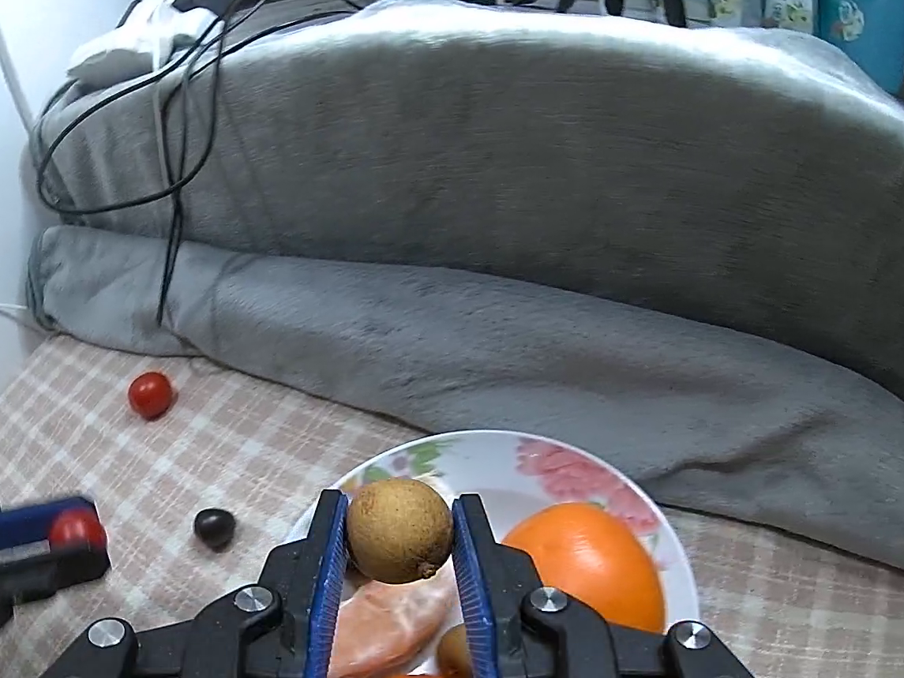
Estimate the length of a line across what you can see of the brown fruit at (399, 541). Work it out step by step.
Actual span: about 2.6 cm
Edge pixels: (399, 477), (399, 584)
Span in pixels = 584 - 477 = 107 px
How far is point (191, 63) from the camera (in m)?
0.232
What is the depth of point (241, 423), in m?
0.301
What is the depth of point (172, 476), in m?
0.280
